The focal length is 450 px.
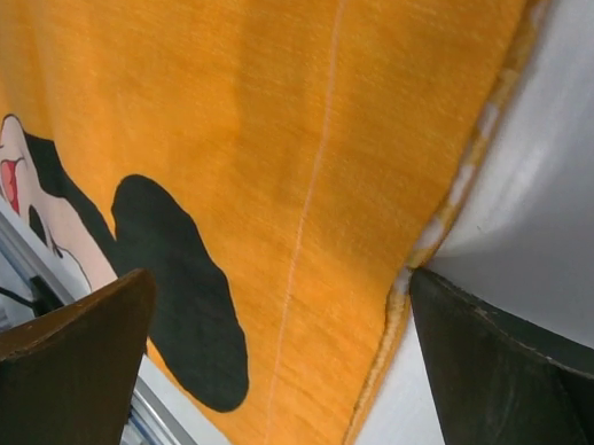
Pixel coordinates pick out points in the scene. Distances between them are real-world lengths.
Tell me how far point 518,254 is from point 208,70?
5.04 inches

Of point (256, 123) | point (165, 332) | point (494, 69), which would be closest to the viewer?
point (494, 69)

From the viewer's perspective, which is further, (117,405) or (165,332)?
(165,332)

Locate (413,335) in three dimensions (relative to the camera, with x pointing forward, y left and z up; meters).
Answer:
(0.157, -0.041, -0.039)

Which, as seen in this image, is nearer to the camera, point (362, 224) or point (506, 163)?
point (506, 163)

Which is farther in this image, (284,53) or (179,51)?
(179,51)

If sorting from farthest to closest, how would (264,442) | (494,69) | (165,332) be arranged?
(165,332) > (264,442) > (494,69)

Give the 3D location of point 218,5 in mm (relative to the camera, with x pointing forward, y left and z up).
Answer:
(157, 28, 77)

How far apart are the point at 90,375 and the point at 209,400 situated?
0.22 m

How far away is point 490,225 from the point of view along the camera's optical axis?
0.403 feet

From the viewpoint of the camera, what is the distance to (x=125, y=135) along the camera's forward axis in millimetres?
240

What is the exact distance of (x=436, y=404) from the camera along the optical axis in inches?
5.05

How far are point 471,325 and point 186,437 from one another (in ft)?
1.10

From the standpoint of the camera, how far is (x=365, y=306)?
16.5 cm

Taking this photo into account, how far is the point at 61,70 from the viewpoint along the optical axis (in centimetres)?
26.2

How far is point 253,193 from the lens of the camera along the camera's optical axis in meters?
0.18

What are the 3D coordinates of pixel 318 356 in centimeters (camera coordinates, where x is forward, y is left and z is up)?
(19.7, -0.9, -5.8)

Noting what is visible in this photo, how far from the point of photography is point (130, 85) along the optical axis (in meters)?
0.22

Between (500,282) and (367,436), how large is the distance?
0.356ft

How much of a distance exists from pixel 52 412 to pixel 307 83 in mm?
113

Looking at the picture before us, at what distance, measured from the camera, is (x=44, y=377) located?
8.2 centimetres

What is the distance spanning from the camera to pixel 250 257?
0.20 metres

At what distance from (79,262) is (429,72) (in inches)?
13.80
